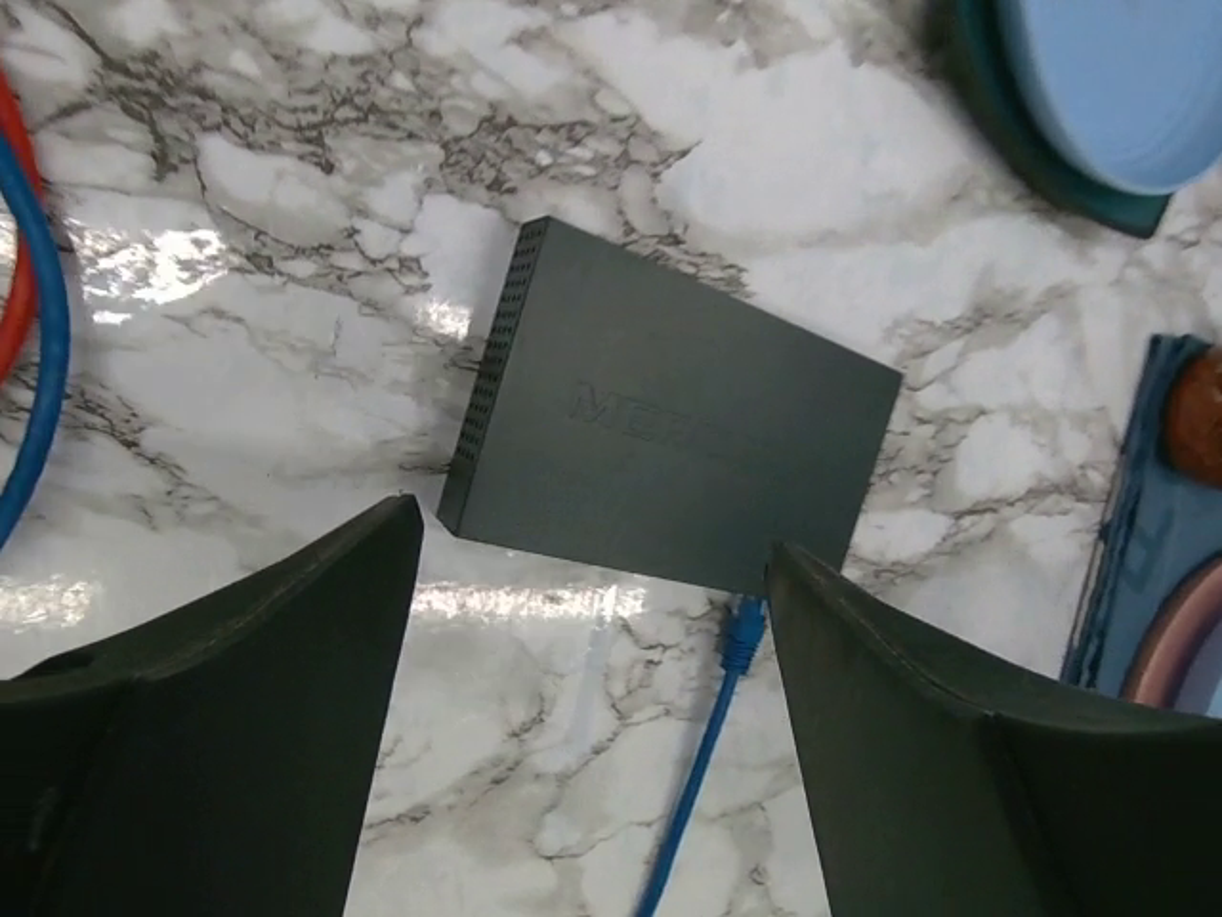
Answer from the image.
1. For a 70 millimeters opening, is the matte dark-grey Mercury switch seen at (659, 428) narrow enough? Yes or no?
No.
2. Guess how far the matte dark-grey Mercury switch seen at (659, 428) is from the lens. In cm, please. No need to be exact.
Around 25 centimeters.
